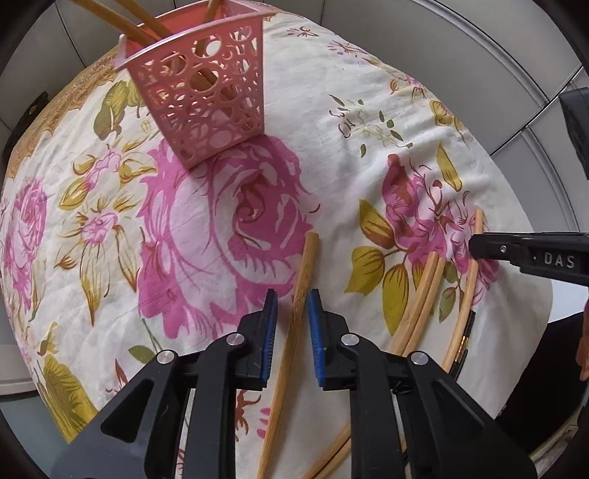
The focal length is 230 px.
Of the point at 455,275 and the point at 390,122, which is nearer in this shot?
the point at 455,275

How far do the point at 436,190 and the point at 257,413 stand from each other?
210 mm

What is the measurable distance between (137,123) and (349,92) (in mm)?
209

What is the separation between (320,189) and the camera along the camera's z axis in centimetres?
15.1

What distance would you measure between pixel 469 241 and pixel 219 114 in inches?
8.18

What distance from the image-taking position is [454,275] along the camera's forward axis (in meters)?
0.14

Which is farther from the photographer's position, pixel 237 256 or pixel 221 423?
pixel 237 256

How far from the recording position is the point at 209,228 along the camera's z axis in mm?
139

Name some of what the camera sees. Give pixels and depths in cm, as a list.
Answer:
- pink perforated holder (205, 91): 9.8 cm
- lone bamboo chopstick (300, 295): 13.1 cm

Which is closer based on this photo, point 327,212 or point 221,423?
point 221,423

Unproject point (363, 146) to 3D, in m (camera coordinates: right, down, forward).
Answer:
(0.054, -0.075, 0.164)

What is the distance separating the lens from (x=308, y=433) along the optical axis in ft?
0.35

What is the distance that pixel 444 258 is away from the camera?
0.14 m

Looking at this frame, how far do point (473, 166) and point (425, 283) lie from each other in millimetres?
146

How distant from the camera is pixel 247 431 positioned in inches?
4.13

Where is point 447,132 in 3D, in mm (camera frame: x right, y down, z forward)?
(161, -113, 178)

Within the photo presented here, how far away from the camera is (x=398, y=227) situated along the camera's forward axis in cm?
14.7

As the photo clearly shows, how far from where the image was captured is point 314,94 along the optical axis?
17.8 centimetres
